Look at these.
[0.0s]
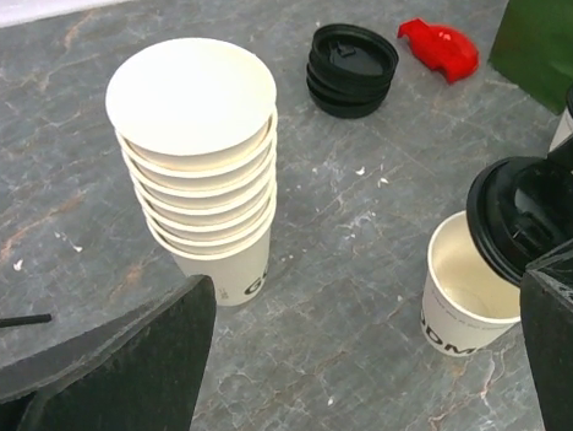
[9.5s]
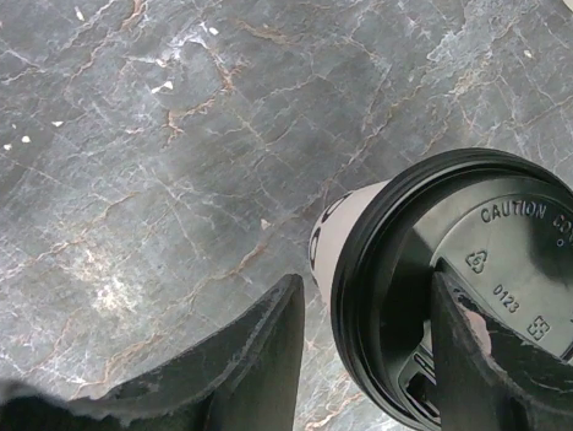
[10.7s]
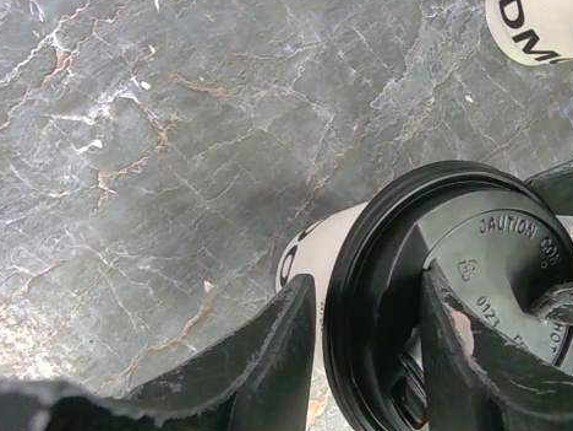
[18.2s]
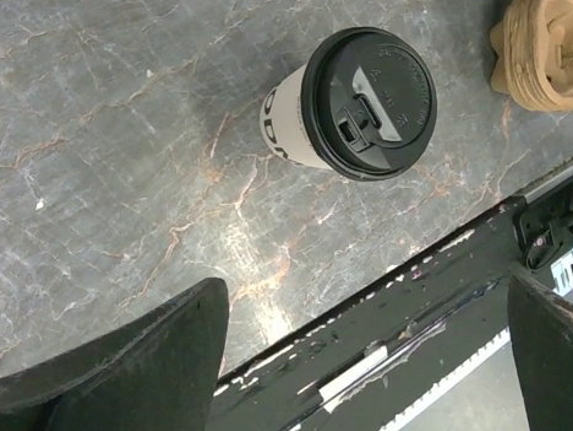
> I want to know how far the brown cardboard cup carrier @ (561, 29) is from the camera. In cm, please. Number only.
46.5
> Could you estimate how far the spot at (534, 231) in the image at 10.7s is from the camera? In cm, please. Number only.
14.7
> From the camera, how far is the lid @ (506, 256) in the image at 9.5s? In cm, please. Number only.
14.4
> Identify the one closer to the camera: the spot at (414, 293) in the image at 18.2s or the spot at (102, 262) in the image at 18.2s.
spot at (102, 262) in the image at 18.2s
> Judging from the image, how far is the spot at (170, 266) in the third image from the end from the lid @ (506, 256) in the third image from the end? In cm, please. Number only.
15.5
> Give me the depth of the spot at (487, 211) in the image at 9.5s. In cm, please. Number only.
14.1
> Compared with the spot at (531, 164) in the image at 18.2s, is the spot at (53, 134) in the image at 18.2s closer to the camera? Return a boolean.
true
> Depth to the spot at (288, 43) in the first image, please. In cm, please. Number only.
64.0
